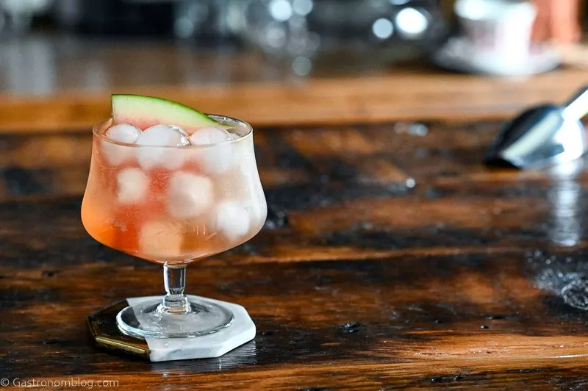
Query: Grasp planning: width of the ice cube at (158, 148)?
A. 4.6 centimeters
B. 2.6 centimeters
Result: B. 2.6 centimeters
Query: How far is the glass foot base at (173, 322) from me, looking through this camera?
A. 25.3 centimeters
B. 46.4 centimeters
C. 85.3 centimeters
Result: C. 85.3 centimeters
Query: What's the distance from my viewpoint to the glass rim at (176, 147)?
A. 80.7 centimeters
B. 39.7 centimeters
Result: A. 80.7 centimeters
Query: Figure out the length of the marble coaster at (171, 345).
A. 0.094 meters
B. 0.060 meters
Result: A. 0.094 meters
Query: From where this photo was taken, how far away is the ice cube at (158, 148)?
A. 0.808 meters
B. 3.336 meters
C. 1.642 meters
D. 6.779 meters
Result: A. 0.808 meters
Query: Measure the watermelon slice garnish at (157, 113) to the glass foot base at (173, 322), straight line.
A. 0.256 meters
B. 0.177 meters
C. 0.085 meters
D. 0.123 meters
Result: D. 0.123 meters
